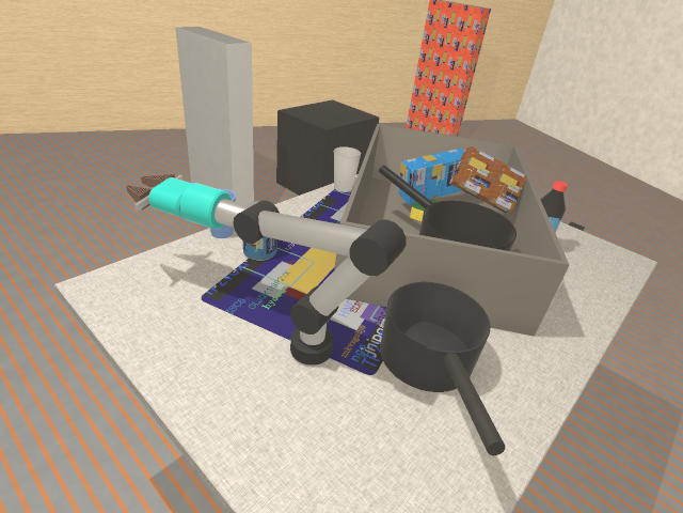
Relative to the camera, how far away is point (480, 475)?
59.7cm

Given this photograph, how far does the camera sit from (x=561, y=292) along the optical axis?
0.97 m

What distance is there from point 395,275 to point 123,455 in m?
1.13

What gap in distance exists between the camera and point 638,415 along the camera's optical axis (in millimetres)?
1711

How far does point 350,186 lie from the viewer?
1.26 meters

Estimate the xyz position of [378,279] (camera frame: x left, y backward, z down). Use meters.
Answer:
(-0.070, -0.831, 0.044)

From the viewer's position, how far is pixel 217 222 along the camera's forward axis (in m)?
0.75

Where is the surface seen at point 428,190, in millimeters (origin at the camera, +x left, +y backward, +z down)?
(-232, -1161, -175)

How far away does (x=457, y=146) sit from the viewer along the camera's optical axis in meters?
1.26

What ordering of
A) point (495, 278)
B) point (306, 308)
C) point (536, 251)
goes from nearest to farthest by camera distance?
point (306, 308), point (495, 278), point (536, 251)

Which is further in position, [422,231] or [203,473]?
[422,231]

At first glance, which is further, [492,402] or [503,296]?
[503,296]

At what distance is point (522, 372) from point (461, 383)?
0.752ft

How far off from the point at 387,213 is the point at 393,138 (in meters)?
0.25

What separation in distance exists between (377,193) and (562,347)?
0.65 meters

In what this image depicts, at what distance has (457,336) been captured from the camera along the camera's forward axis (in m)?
0.81

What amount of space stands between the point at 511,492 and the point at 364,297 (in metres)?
0.41

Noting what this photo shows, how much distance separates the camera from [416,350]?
663 millimetres

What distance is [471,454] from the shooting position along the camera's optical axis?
621mm

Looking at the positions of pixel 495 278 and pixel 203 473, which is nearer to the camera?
pixel 203 473

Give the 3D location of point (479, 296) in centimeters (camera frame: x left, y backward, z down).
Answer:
(-25.7, -81.1, 7.4)

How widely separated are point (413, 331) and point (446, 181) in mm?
517

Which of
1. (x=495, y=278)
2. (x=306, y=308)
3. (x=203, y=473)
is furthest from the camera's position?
(x=495, y=278)
